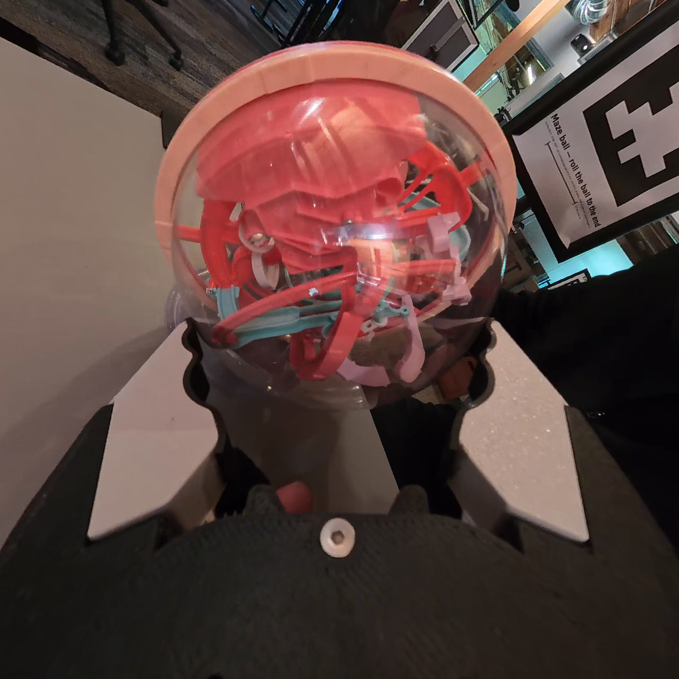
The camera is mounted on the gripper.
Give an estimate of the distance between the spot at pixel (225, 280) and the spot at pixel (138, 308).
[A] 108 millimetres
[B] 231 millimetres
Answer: A
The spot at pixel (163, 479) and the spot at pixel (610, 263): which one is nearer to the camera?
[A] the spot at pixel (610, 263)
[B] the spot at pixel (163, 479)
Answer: B
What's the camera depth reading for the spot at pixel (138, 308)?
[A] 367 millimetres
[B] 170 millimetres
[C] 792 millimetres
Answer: B
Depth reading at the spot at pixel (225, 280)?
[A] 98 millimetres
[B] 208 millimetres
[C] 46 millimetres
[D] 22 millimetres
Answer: A
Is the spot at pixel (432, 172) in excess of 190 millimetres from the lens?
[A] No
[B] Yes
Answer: A
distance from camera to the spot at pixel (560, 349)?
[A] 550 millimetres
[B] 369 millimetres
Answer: B
